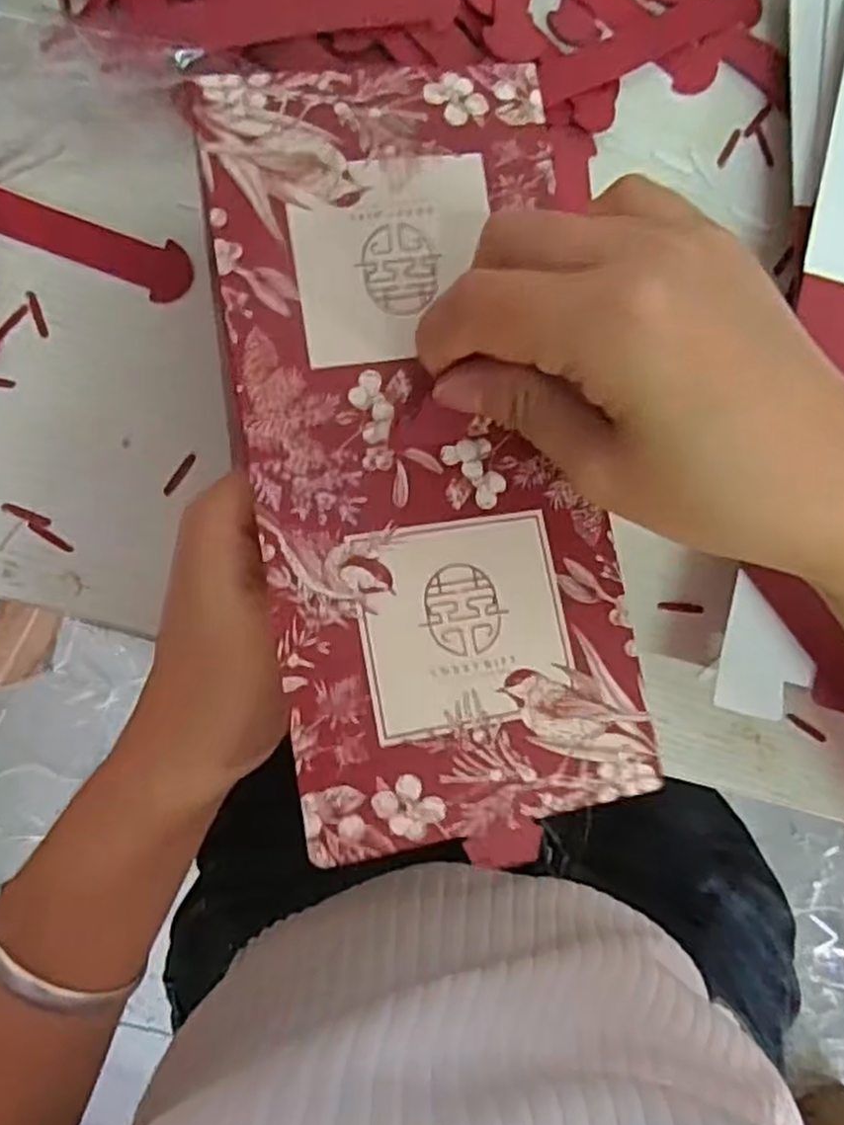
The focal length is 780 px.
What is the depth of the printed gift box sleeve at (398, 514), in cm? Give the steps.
Edge pixels: (358, 71), (493, 867)
Real size: about 22.3 cm
Size in the image = sqrt((493 - 358)^2 + (867 - 71)^2) = 807 px
Distance = focal length * real size / size in the image = 780 * 22.3 / 807 = 21.6 cm
